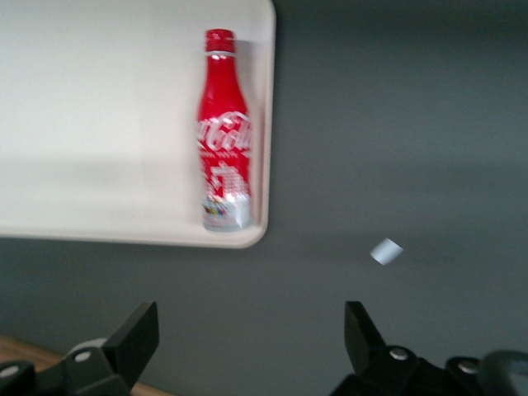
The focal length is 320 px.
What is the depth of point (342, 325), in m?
0.394
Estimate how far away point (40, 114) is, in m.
0.338
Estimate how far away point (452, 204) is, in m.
0.356
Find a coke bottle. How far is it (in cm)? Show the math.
Position in the image: (223, 133)
Endpoints: (223, 29), (225, 231)
Size in the image = sqrt((225 - 223)**2 + (231 - 29)**2) = 202 px
True size ~ 19.7 cm
Distance = focal length * true size / size in the image = 320 * 19.7 / 202 = 31.2 cm
